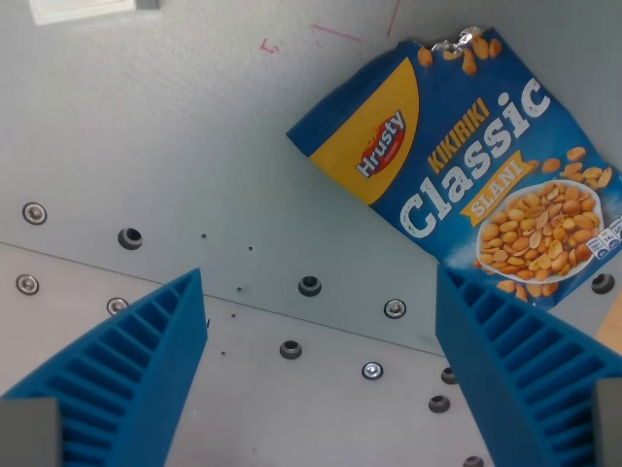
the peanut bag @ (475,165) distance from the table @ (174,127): 205 millimeters
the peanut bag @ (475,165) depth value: 380 millimeters
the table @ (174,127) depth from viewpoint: 408 millimeters
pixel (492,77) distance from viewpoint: 357 millimeters
